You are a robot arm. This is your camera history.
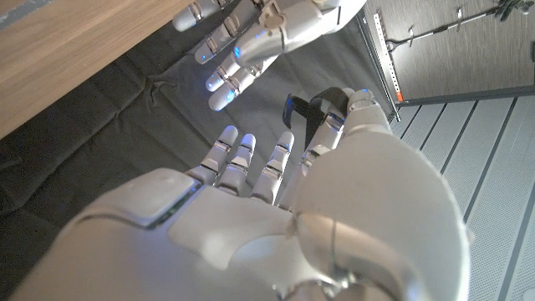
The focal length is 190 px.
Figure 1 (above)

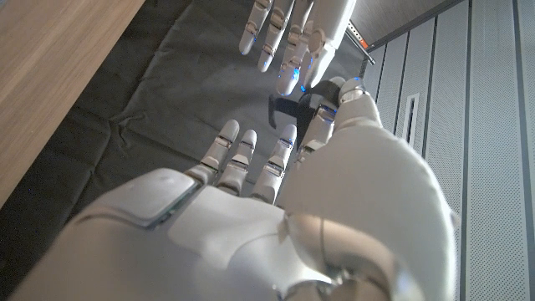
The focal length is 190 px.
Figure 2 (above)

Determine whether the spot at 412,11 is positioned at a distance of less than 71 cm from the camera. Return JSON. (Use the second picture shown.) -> {"answer": false}
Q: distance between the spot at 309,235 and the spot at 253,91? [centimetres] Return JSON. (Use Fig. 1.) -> {"answer_cm": 61.8}
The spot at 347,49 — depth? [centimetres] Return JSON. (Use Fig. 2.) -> {"answer_cm": 85.2}
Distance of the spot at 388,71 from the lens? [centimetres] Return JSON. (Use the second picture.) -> {"answer_cm": 152.8}
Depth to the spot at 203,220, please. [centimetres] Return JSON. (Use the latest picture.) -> {"answer_cm": 6.0}
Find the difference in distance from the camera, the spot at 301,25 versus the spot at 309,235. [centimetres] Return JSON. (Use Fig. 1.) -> {"answer_cm": 7.3}
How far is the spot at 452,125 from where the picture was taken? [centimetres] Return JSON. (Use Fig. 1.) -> {"answer_cm": 136.8}
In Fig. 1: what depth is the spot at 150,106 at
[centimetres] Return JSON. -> {"answer_cm": 51.0}
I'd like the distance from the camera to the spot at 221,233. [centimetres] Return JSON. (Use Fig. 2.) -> {"answer_cm": 5.8}
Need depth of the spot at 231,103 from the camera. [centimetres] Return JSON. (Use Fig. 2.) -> {"answer_cm": 59.5}
